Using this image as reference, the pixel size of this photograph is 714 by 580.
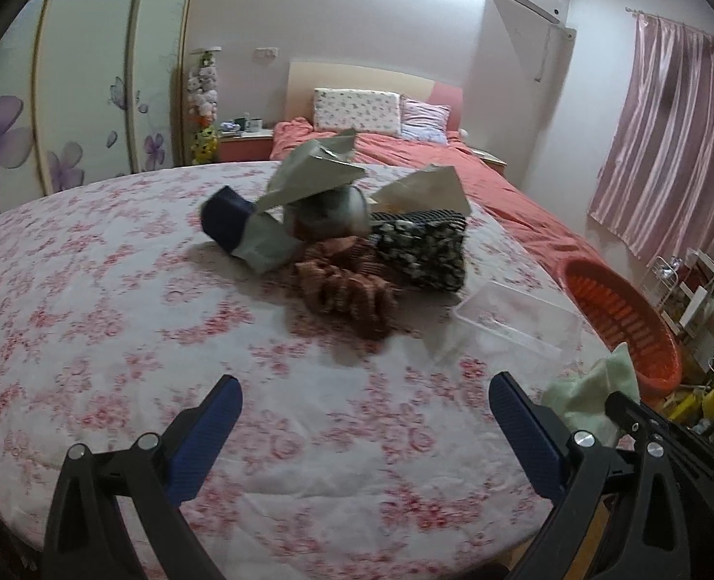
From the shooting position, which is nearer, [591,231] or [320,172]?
[320,172]

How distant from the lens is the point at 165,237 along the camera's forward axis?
25.6cm

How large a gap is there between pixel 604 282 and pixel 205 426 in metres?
0.556

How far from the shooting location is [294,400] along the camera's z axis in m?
0.152

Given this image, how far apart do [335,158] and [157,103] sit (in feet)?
6.393

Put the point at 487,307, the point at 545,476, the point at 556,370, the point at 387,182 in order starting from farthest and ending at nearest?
the point at 387,182, the point at 487,307, the point at 556,370, the point at 545,476

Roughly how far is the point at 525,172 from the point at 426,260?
10.782 feet

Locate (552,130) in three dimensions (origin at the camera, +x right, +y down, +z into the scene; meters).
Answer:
(1.950, -1.633, 2.228)

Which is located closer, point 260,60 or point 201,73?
point 201,73

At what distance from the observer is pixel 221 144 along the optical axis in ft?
5.701

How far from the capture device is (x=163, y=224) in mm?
275

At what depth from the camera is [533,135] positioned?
94.91 inches

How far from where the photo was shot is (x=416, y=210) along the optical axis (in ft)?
1.125

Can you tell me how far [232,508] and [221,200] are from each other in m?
0.232

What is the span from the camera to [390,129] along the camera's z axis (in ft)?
6.378

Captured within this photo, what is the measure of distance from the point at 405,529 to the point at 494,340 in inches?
5.94

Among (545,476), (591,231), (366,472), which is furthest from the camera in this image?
(591,231)

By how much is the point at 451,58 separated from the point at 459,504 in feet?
9.067

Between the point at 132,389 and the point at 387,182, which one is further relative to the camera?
the point at 387,182

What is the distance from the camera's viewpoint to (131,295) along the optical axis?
0.189 metres

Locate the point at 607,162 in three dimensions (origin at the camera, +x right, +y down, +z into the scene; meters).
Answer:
(2.052, -1.076, 1.644)

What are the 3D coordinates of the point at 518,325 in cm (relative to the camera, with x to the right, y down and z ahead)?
(13.5, 3.0, 22.3)

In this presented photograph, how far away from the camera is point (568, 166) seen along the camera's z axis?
2.144 metres
